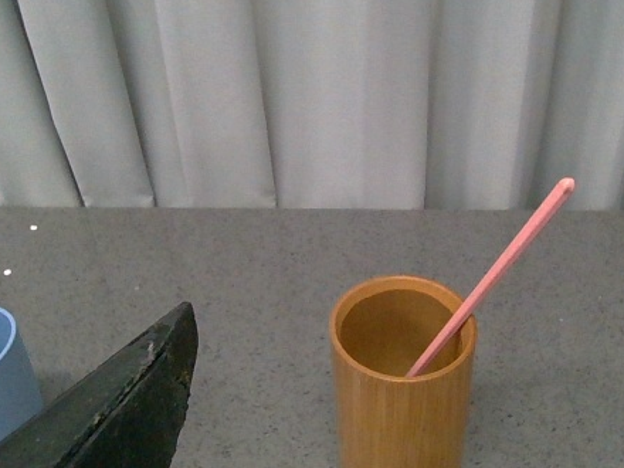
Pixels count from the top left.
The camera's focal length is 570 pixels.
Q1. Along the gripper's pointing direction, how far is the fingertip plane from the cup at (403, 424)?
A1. around 115 millimetres

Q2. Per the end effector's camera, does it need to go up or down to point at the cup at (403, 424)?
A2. down

